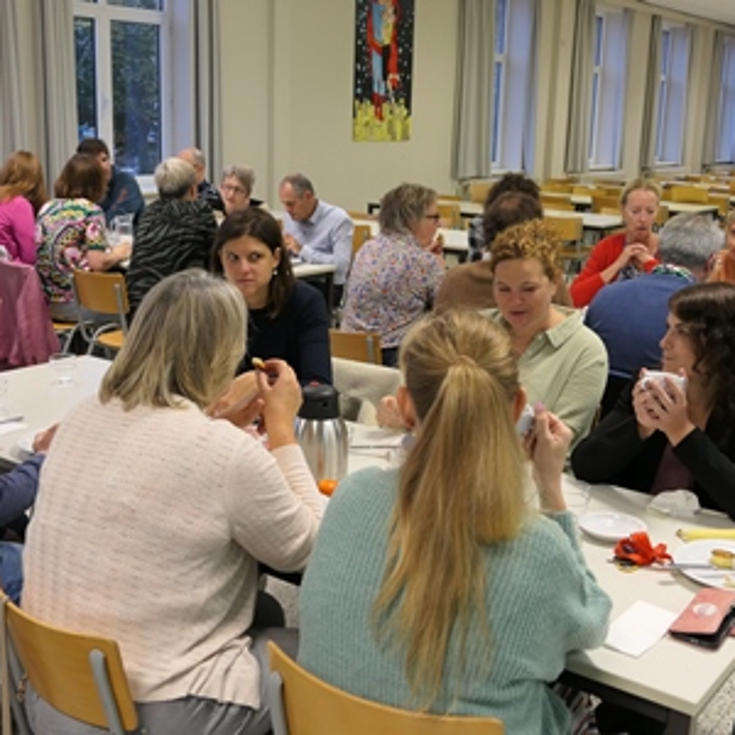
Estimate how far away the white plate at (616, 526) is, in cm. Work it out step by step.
Edge pixels: (578, 520), (646, 531)
Actual span: about 14.5 cm
Span in pixels = sqrt((646 - 578)^2 + (531 - 520)^2) = 69 px
Focal length: about 1010 px
Depth = focal length * actual span / span in pixels = 1010 * 14.5 / 69 = 212.2 cm
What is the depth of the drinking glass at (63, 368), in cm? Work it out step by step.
Edge pixels: (63, 355), (63, 386)
Actual span: about 9.5 cm
Span in pixels = 386 - 355 = 31 px
Depth = focal length * actual span / span in pixels = 1010 * 9.5 / 31 = 309.5 cm
